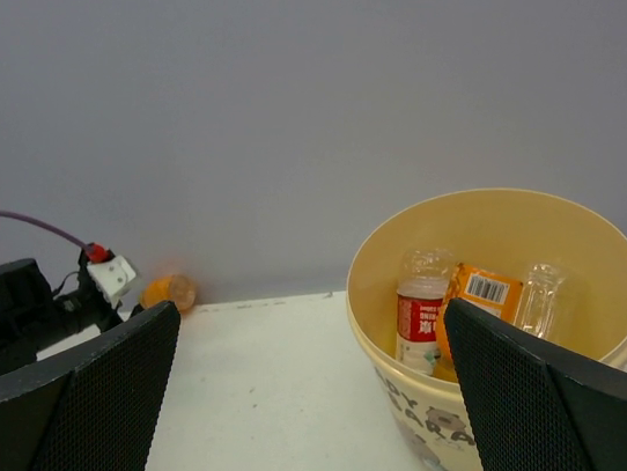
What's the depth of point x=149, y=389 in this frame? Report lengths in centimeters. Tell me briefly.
Point x=149, y=389 sits about 12.1 cm away.
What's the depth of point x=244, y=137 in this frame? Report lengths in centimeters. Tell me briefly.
Point x=244, y=137 sits about 63.7 cm away.
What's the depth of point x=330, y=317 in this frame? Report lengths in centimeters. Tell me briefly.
Point x=330, y=317 sits about 71.7 cm away.
